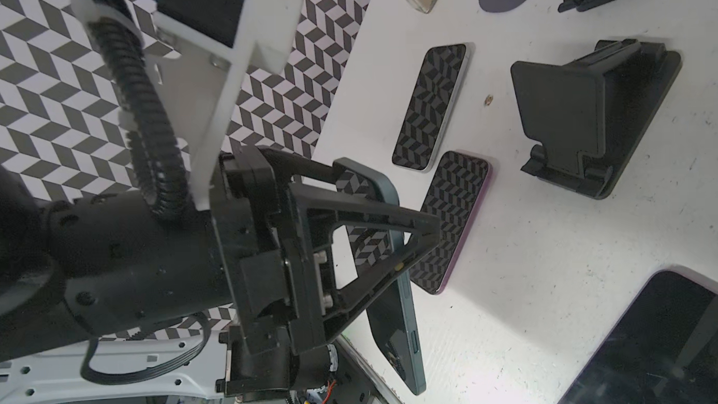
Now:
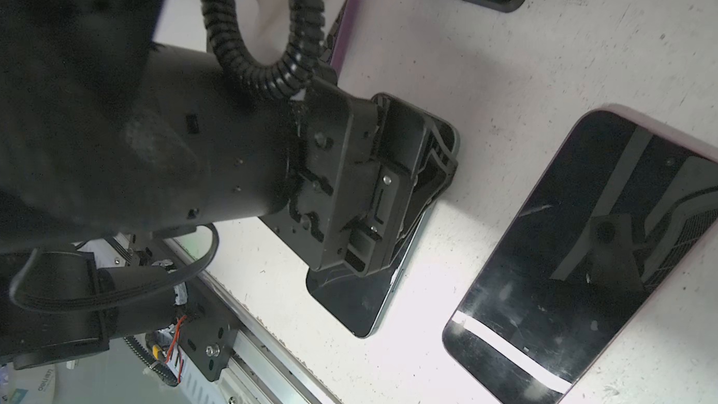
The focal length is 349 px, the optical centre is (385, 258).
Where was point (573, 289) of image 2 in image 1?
[656, 393]
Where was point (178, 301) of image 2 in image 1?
[332, 368]
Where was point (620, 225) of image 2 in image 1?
[691, 350]
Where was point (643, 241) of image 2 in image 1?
[709, 363]
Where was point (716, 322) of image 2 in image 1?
out of view
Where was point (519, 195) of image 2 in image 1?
[611, 319]
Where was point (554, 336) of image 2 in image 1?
out of view
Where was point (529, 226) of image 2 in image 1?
[619, 343]
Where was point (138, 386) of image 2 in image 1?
out of view
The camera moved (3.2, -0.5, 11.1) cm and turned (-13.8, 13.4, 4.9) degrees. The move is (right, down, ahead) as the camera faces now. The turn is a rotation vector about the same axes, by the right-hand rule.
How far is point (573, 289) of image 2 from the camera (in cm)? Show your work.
Match in image 1: (656, 393)
Lens distortion: small, but non-square pixels can throw off triangulation
Estimated depth ≈ 17.9 cm
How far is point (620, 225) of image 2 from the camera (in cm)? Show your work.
Match in image 1: (691, 350)
Lens distortion: small, but non-square pixels can throw off triangulation
Estimated depth ≈ 16.8 cm
